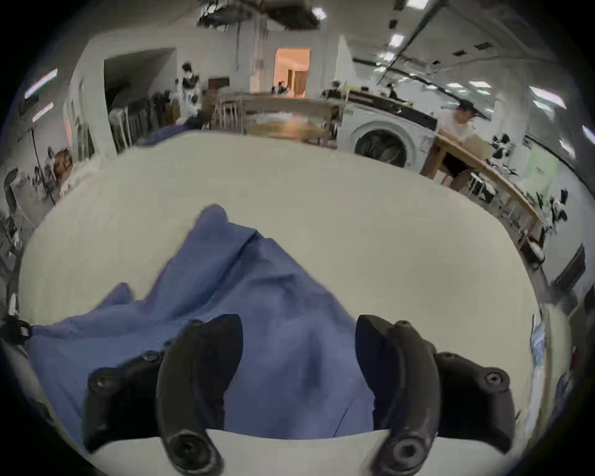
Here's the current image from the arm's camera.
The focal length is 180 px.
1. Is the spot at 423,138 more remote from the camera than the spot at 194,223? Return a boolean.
True
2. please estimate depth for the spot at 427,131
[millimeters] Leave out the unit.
747
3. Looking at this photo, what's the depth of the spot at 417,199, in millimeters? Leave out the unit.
416
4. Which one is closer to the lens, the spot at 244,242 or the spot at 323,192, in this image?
spot at 244,242
